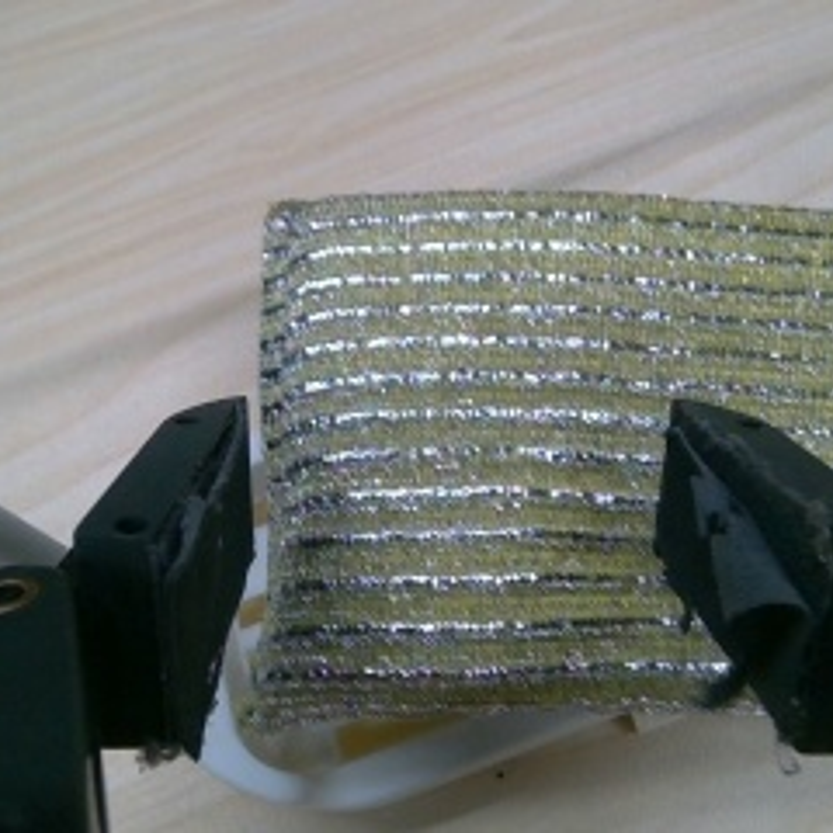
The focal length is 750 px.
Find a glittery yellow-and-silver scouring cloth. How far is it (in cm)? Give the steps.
Pixel: (498, 324)
Edges: (628, 194), (654, 707)
Size in pixels = √((654 - 628)² + (707 - 194)²) = 514 px
Real size ≈ 7.5 cm
Distance from the camera = focal length × real size / size in pixels = 750 × 7.5 / 514 = 10.9 cm
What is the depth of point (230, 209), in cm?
20.4
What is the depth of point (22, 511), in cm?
17.1
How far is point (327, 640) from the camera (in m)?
0.094
